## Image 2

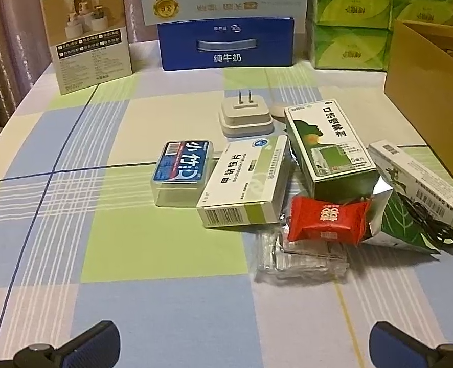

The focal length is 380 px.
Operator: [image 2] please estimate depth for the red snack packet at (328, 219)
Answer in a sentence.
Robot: Measured from the camera, the red snack packet at (328, 219) is 28.2 cm away.
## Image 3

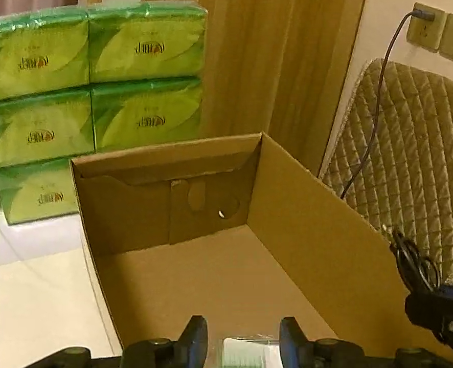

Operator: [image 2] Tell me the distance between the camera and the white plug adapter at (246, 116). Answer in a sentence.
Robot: From the lens, the white plug adapter at (246, 116) is about 46.0 cm away.
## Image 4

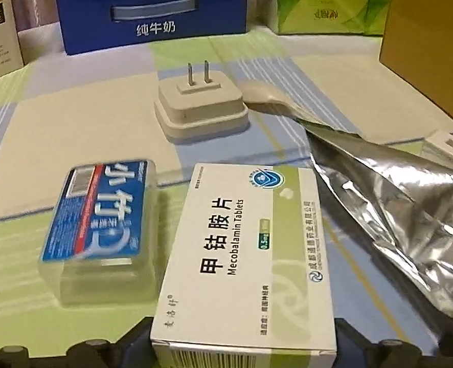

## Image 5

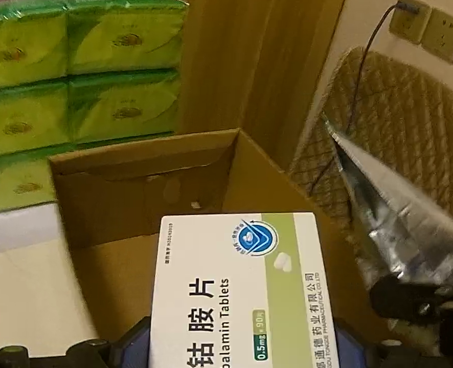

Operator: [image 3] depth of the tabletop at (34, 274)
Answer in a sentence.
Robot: The camera is separated from the tabletop at (34, 274) by 37.2 cm.
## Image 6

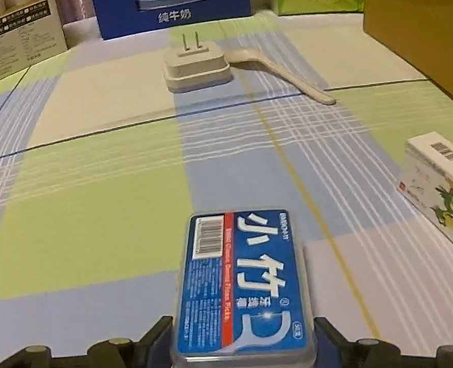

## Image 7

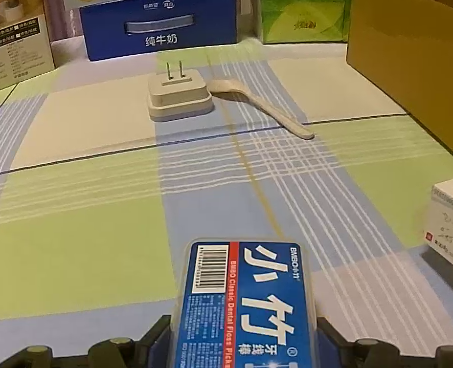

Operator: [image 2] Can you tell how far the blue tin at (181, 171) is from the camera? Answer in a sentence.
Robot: Along the camera's viewing axis, the blue tin at (181, 171) is 37.6 cm out.
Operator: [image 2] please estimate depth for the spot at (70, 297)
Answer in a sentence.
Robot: The spot at (70, 297) has a depth from the camera of 29.3 cm.
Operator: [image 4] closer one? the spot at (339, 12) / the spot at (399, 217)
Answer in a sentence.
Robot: Of the spot at (339, 12) and the spot at (399, 217), nearest the camera position is the spot at (399, 217).
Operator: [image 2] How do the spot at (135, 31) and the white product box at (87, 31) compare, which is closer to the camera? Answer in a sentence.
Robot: Comparing the spot at (135, 31) with the white product box at (87, 31), the nearer to the camera is the white product box at (87, 31).
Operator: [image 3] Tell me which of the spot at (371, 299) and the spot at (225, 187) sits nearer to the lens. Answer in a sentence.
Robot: Between the spot at (225, 187) and the spot at (371, 299), the nearer to the camera turns out to be the spot at (371, 299).
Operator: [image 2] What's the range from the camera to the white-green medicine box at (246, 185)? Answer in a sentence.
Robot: The white-green medicine box at (246, 185) lies at roughly 34.8 cm from the camera.
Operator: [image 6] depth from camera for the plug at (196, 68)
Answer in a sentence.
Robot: Judging by eye, the plug at (196, 68) is 35.1 cm from the camera.
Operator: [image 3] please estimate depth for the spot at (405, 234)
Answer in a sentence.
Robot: From the lens, the spot at (405, 234) is about 68.2 cm away.
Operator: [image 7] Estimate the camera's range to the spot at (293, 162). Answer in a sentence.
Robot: The z-distance from the camera to the spot at (293, 162) is 30.6 cm.
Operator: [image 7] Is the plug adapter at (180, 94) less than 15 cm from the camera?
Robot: no
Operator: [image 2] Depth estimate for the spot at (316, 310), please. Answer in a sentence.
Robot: The spot at (316, 310) sits 27.6 cm from the camera.
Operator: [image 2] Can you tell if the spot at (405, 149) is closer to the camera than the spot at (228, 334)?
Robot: no
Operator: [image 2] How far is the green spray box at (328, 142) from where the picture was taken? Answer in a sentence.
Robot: Relative to the camera, the green spray box at (328, 142) sits at a depth of 33.0 cm.
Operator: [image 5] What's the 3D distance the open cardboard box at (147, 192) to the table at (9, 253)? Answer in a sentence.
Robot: The estimated distance from the table at (9, 253) to the open cardboard box at (147, 192) is 18.0 cm.
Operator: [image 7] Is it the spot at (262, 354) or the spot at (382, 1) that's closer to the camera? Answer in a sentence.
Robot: Between the spot at (262, 354) and the spot at (382, 1), the lens is nearest to the spot at (262, 354).
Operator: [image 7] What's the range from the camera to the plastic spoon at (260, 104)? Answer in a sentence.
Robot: The depth of the plastic spoon at (260, 104) is 37.5 cm.
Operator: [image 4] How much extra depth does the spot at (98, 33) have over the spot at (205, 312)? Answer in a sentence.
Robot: Along the depth axis, the spot at (98, 33) lies beyond the spot at (205, 312) by 27.6 cm.
